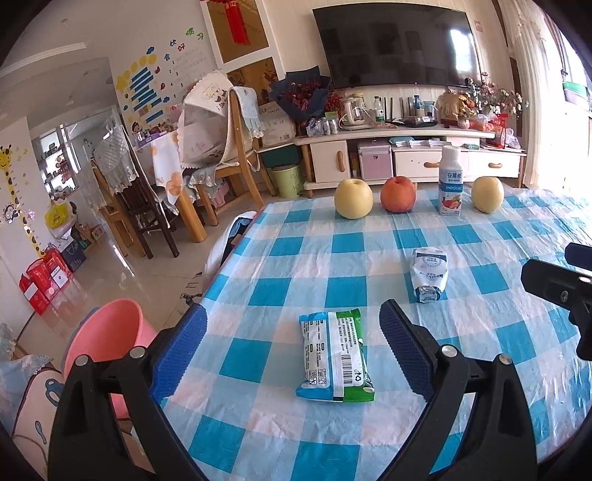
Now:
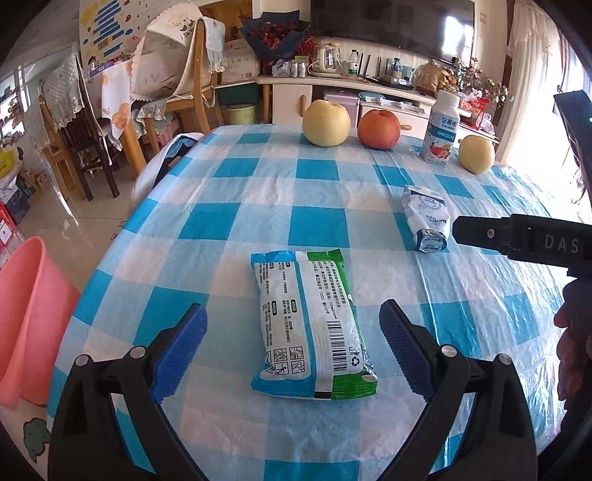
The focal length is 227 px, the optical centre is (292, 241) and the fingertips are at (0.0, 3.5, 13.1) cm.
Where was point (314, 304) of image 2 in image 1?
[335, 345]
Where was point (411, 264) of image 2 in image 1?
[412, 313]
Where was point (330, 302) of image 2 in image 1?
[346, 343]
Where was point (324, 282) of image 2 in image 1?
[344, 332]
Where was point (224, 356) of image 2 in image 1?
[280, 378]
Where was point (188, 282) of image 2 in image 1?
[258, 335]
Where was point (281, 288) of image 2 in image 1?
[316, 336]
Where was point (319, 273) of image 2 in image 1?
[341, 326]
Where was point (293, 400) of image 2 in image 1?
[321, 402]
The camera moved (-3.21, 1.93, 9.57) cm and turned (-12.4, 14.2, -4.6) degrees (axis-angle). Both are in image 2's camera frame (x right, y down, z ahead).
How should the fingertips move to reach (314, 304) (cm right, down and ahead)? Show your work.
Match in image 1: (335, 345)
Lens distortion: too large to triangulate
Depth by eye ≈ 13.7 cm
Right of the camera = (x − centre x) × depth ÷ focal length = (314 − 292) × 13.7 ÷ 227 = 1.3 cm
Down from the camera = (y − centre y) × depth ÷ focal length = (304 − 241) × 13.7 ÷ 227 = 3.8 cm
From the fingertips = (right, down, depth) − fingertips = (1.3, 3.8, 13.7) − (0.0, 3.5, 13.1) = (1.3, 0.3, 0.6) cm
Would closing now pinch that exact spot? maybe
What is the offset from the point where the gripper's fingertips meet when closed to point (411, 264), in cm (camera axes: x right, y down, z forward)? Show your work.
Match in image 1: (412, 313)
Lens distortion: too large to triangulate
Depth by eye ≈ 18.6 cm
Right of the camera ≈ 10.8 cm
Down from the camera ≈ 2.1 cm
From the fingertips = (right, down, depth) − fingertips = (10.8, 2.1, 18.6) − (0.0, 3.5, 13.1) = (10.8, -1.4, 5.5) cm
Would closing now pinch that exact spot? no
